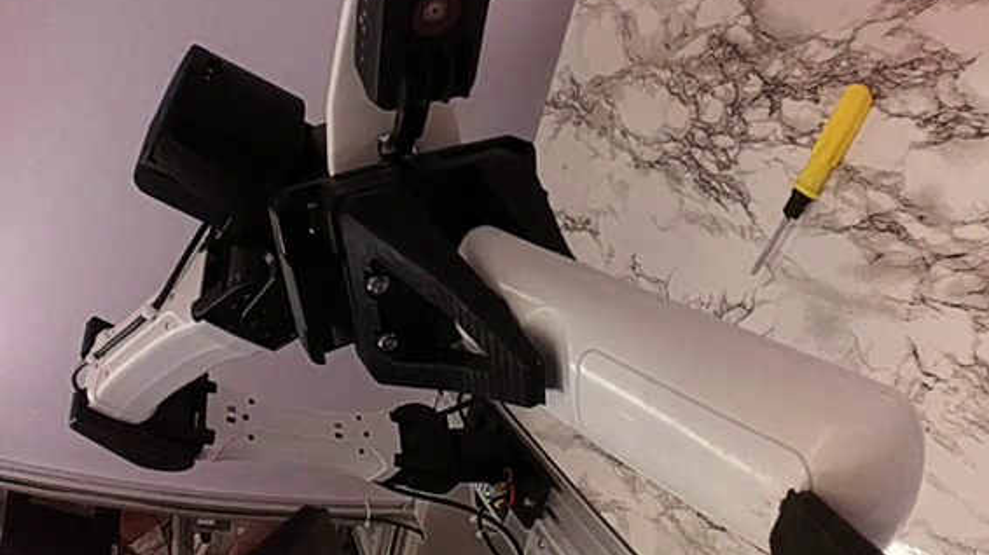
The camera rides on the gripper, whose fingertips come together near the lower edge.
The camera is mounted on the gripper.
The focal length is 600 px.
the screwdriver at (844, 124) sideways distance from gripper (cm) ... right 18.9
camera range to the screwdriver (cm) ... 34.9
